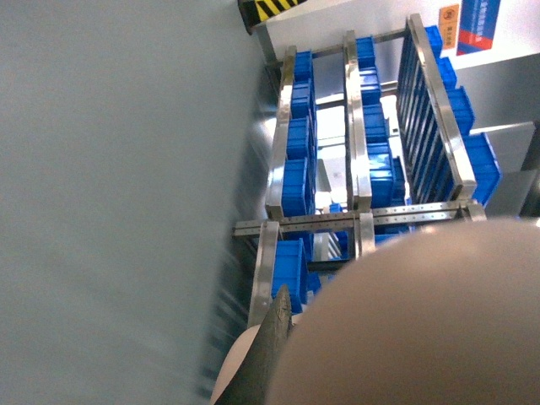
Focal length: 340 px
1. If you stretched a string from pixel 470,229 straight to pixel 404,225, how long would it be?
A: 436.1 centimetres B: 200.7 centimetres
B
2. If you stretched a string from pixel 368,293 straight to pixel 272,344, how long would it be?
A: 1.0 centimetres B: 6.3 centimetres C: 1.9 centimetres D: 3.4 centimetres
D
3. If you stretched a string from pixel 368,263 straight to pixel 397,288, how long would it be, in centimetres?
1.0 centimetres.
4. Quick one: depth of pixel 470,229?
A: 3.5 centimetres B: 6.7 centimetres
B
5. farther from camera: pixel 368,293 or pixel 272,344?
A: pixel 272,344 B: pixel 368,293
A
